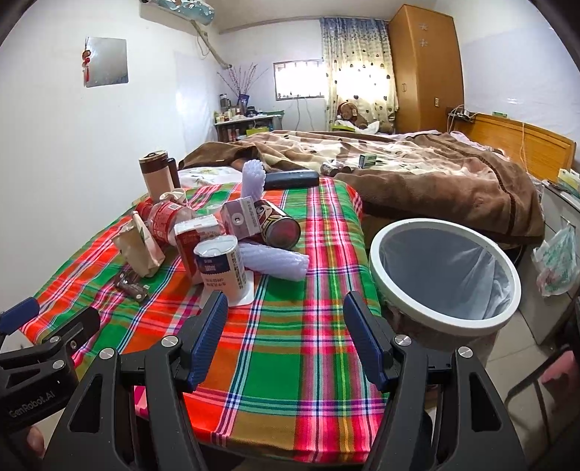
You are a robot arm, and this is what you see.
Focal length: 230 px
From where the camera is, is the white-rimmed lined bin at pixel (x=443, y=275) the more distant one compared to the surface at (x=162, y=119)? no
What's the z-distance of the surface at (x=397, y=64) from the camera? 6.0ft
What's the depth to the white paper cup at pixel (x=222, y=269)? 0.7ft
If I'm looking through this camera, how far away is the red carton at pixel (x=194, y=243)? 0.8ft
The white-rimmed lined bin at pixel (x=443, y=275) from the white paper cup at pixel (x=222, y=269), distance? 1.2ft
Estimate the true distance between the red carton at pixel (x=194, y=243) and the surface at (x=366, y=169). 2.5ft
